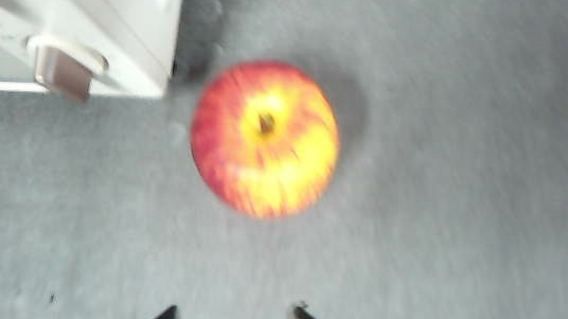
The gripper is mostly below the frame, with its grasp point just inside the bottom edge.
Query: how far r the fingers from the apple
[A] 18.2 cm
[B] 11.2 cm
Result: B
